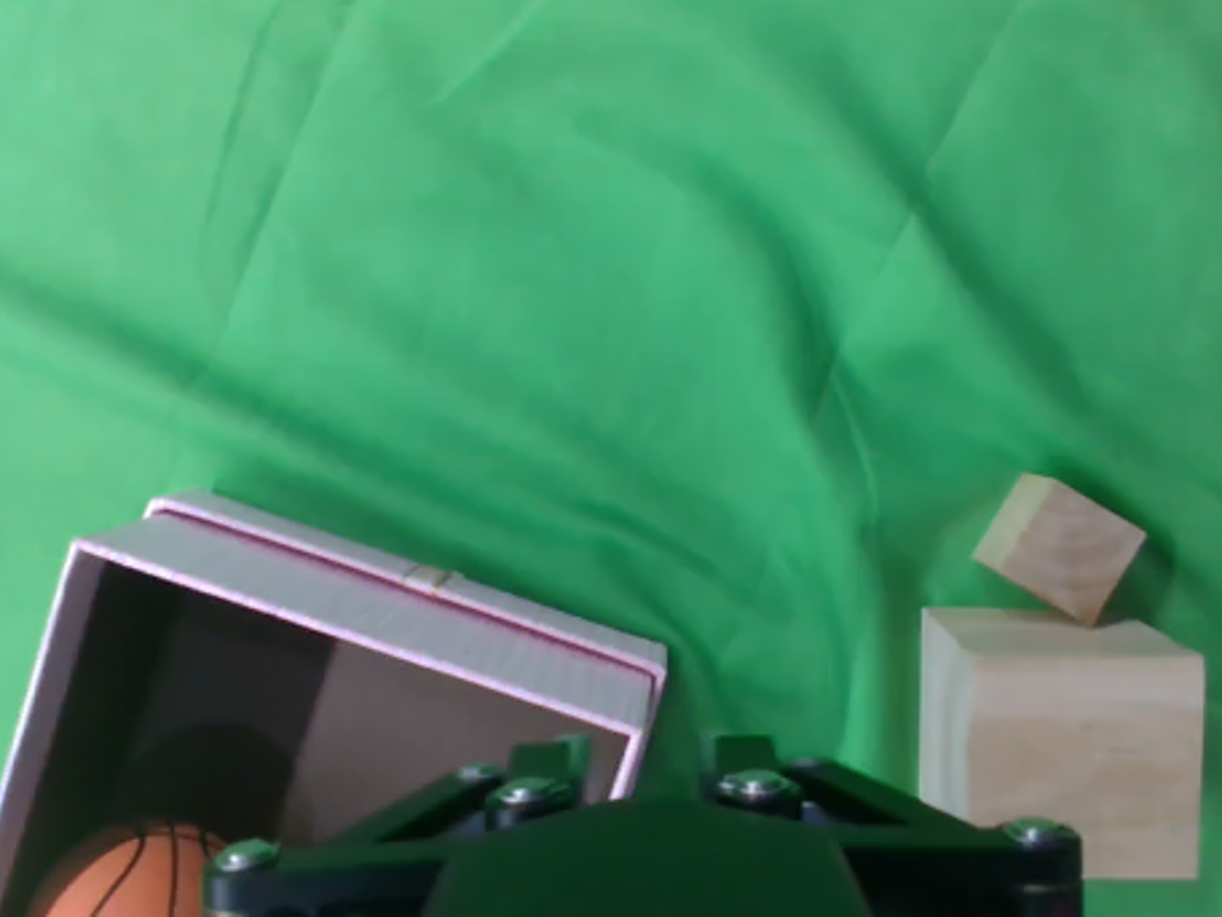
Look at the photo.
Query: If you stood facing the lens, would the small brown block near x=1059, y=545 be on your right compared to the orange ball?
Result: No
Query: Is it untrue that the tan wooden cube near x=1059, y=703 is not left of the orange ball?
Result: No
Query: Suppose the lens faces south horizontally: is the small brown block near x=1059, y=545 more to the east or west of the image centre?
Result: West
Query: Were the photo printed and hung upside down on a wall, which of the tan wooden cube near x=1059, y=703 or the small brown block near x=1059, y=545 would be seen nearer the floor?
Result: The small brown block
